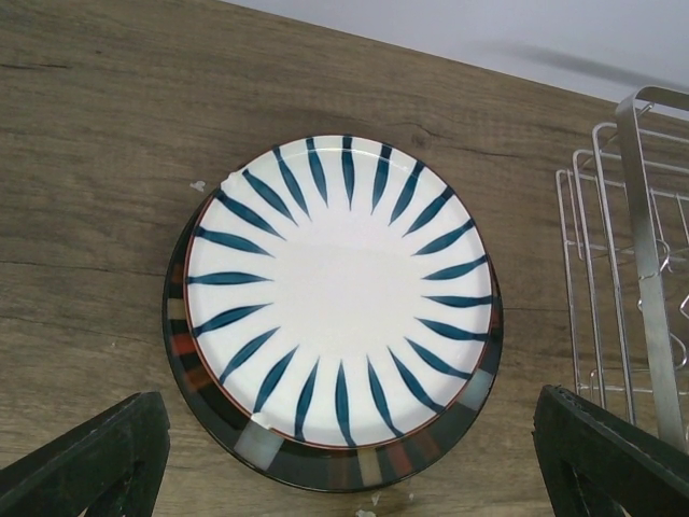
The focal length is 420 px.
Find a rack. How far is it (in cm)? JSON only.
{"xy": [647, 322], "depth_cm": 23.4}
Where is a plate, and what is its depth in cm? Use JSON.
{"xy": [338, 284], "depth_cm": 27.9}
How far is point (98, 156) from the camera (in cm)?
28.3
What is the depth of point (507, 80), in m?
0.395
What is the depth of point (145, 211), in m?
0.281
